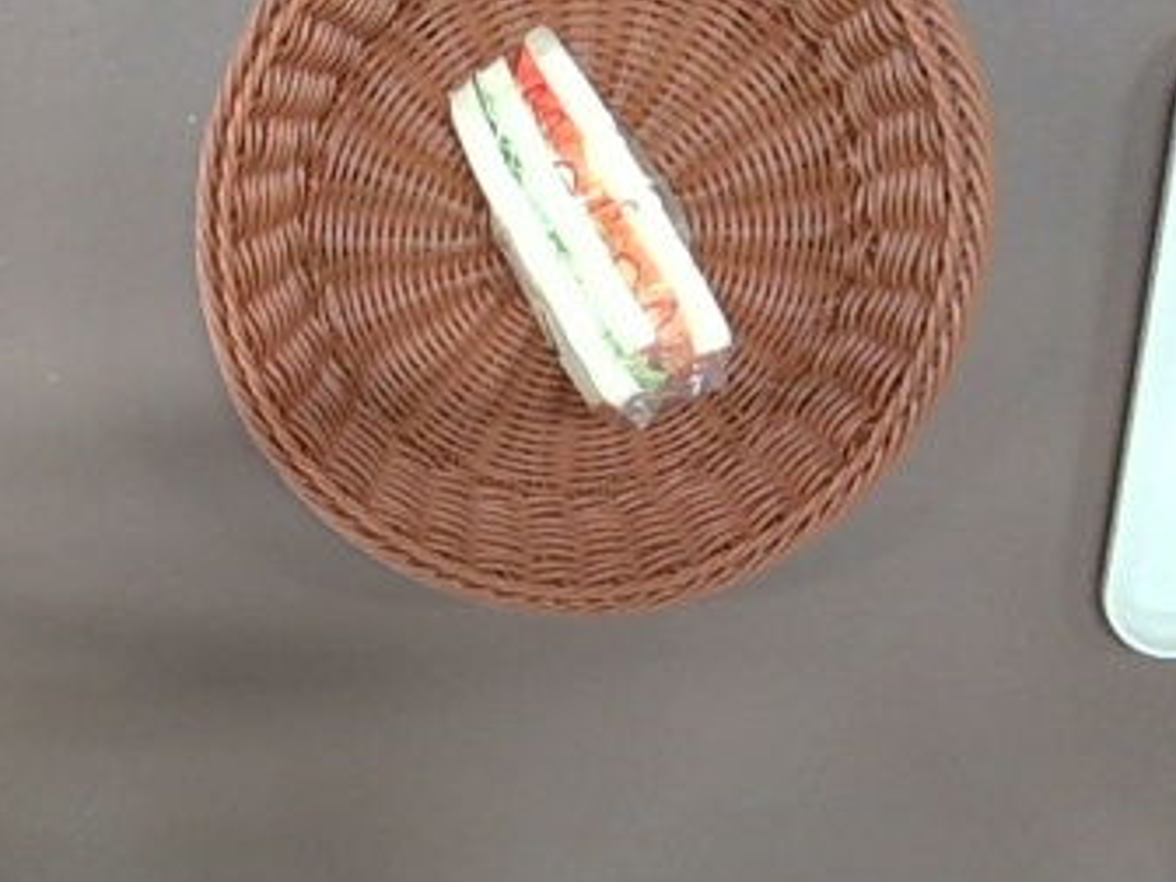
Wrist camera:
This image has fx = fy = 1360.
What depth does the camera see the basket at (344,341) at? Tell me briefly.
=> Depth: 56.5 centimeters.
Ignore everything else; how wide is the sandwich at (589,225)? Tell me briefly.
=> Around 5.4 centimeters, I'd say.
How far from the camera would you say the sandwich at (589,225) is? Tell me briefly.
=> Roughly 46.6 centimeters.
